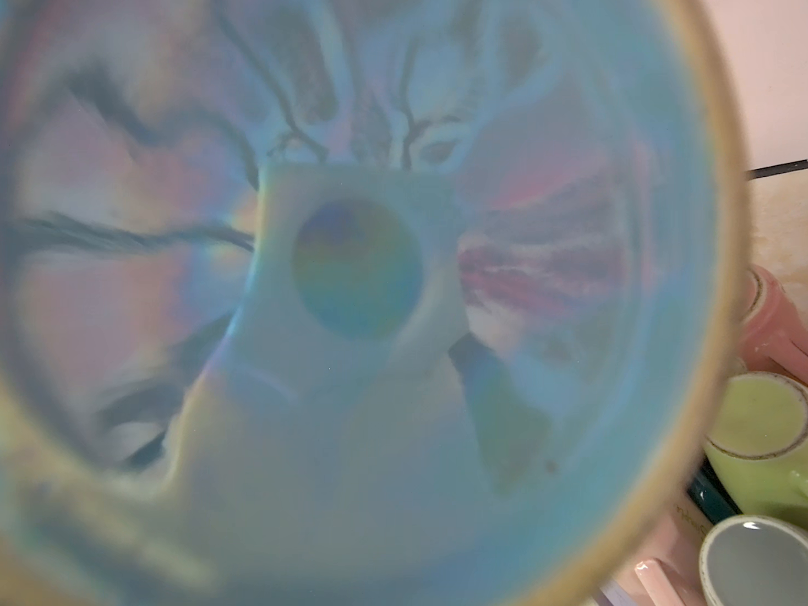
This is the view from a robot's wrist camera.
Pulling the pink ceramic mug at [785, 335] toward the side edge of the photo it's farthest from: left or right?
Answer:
left
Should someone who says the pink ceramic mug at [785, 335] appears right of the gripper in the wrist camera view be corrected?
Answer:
no
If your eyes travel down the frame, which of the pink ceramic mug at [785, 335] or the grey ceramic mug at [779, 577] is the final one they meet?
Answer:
the grey ceramic mug
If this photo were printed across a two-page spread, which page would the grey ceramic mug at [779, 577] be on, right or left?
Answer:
right
